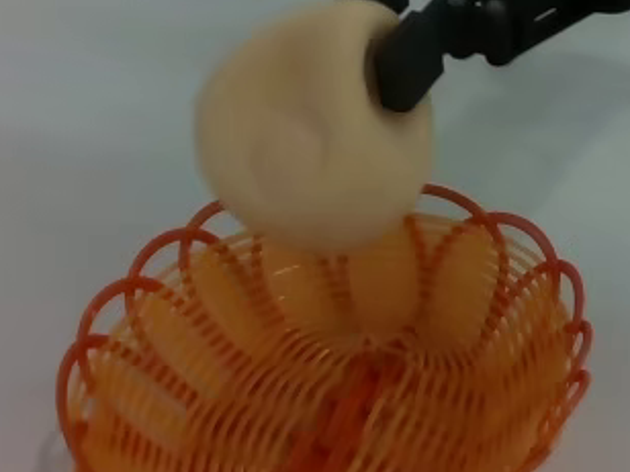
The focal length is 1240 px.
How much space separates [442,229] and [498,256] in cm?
2.0

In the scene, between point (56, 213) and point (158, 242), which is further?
point (56, 213)

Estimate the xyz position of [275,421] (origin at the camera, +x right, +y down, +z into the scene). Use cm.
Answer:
(-1.1, 5.1, 34.8)

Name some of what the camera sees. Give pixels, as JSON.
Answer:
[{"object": "pastry", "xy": [313, 150]}]

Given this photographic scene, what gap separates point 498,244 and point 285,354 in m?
0.079

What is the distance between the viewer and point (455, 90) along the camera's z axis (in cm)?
58.2

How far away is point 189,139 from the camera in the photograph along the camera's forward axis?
0.521 metres

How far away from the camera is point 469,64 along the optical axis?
61.1 centimetres

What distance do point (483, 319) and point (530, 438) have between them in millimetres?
71

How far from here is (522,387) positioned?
1.165 ft

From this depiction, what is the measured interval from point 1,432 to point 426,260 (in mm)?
137

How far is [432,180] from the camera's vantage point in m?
0.501

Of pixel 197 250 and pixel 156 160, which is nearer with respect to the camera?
pixel 197 250

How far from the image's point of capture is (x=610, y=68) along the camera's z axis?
2.027 ft

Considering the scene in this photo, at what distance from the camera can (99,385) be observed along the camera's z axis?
318 millimetres

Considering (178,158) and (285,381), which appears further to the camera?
(178,158)

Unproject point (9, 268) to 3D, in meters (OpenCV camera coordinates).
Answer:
(-0.103, 0.011, 0.429)

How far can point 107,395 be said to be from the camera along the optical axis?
1.044 feet
